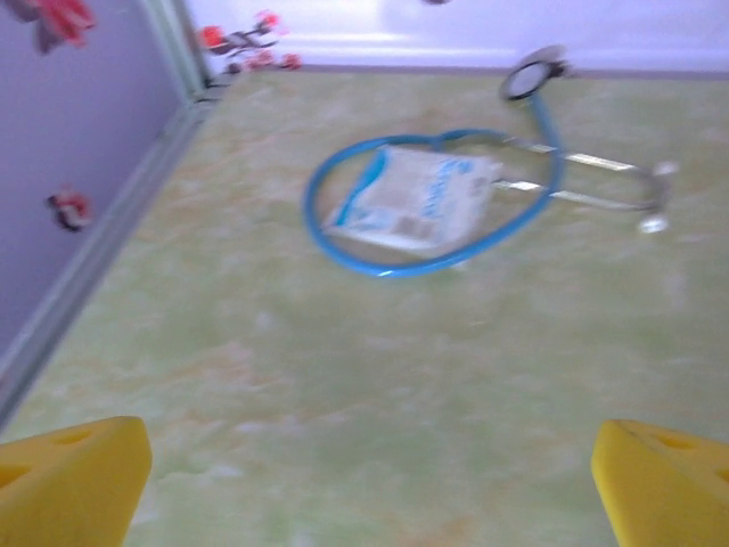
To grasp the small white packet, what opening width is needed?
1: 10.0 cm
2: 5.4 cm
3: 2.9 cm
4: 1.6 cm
1: 10.0 cm
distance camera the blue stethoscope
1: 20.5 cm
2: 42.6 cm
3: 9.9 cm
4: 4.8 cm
2: 42.6 cm
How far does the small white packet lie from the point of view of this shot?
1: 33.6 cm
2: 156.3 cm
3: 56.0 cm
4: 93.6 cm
1: 33.6 cm
